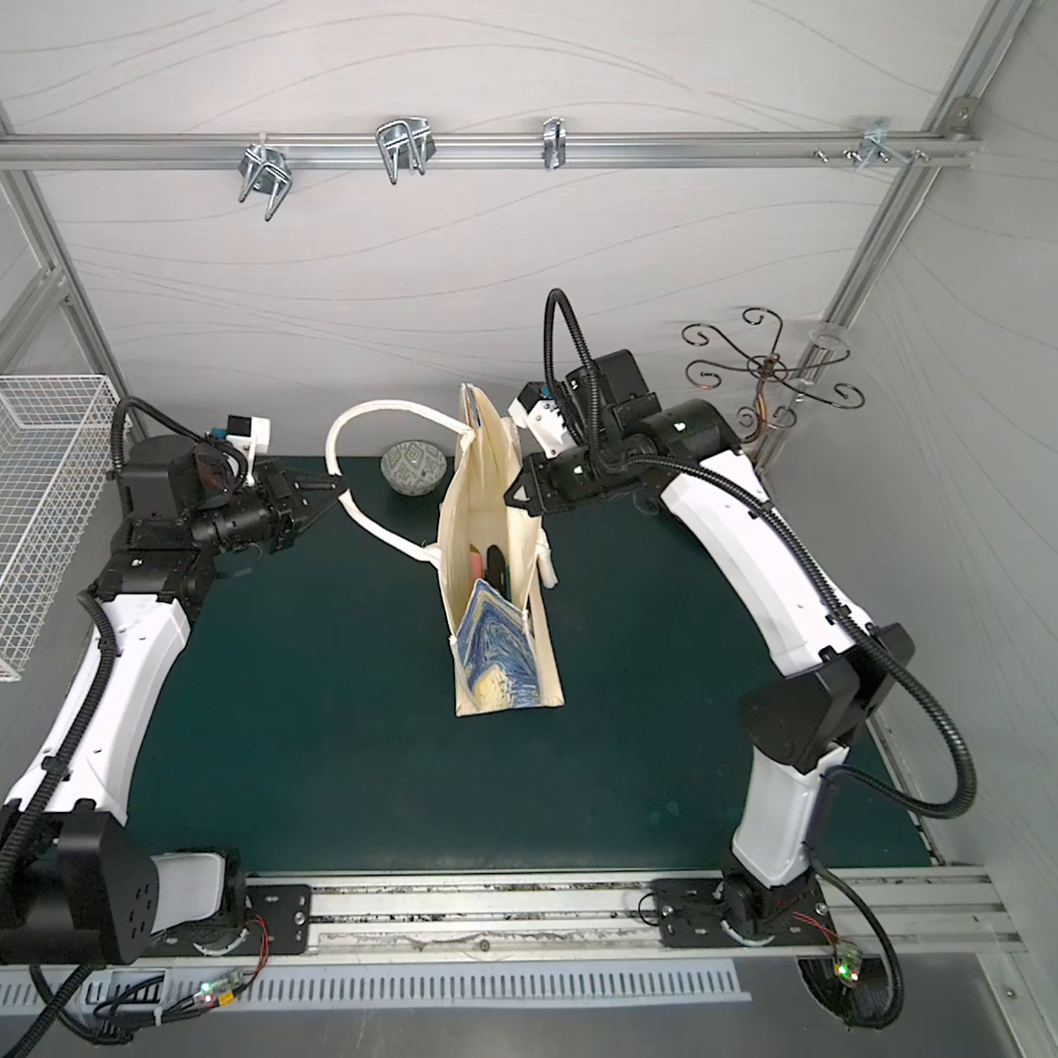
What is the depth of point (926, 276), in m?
0.88
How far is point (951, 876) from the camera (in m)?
0.80
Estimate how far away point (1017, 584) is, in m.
0.74
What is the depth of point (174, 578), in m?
0.55
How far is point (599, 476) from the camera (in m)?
0.65
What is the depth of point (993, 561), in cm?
76.7
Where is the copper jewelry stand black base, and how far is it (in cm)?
(772, 366), 91.2 cm
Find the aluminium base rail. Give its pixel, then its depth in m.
(906, 910), 0.772 m
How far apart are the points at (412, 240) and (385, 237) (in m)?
0.04
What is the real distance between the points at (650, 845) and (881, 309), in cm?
84.0
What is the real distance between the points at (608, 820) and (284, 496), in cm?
58.3
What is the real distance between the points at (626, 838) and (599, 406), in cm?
54.4
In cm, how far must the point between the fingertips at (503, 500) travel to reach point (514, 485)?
3.6
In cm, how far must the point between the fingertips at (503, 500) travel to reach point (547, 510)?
11.2
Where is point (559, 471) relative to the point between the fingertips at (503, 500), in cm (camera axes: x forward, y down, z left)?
-11.0, -2.8, -4.7
